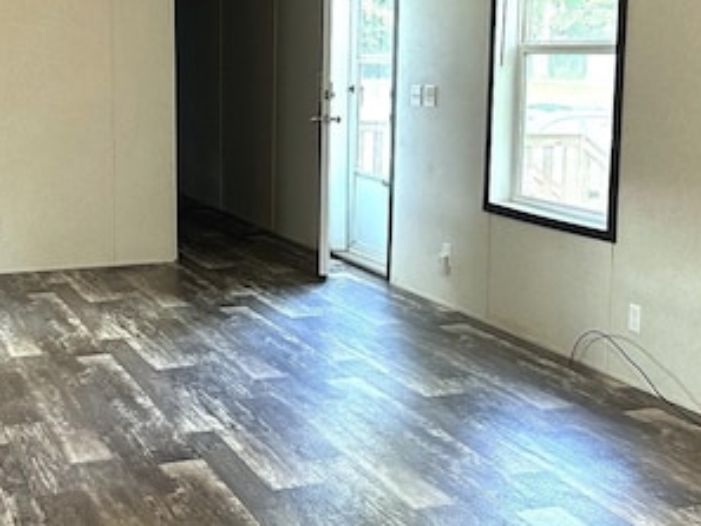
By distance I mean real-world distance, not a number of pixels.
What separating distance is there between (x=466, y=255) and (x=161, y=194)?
2.10 metres

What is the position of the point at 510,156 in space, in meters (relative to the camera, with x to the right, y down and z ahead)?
(0.78, -0.53, 5.31)

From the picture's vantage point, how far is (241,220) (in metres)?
8.36

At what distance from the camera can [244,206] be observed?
8.34 m

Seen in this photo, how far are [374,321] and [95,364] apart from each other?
153 cm

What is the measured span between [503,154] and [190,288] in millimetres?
1957

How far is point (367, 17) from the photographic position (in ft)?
22.3

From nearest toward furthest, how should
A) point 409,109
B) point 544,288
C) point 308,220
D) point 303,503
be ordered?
point 303,503
point 544,288
point 409,109
point 308,220

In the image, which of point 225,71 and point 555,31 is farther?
point 225,71

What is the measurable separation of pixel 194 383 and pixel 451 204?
1949mm

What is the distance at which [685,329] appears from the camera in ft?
14.1

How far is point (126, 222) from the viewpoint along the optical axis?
21.5ft

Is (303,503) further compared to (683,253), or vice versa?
(683,253)

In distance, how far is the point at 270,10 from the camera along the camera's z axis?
24.7ft

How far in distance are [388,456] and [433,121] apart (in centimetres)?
256

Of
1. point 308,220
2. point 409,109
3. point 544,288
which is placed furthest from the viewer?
point 308,220

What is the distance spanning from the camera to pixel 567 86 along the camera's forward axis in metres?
4.92

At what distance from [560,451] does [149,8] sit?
3901 millimetres

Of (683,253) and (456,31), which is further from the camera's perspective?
(456,31)

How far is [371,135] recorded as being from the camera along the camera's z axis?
22.7 ft

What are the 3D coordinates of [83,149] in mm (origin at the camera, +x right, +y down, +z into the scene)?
(-1652, -701, 6333)

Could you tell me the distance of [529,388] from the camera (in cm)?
450

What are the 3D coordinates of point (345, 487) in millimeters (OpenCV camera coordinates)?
(-22, 714, 3434)
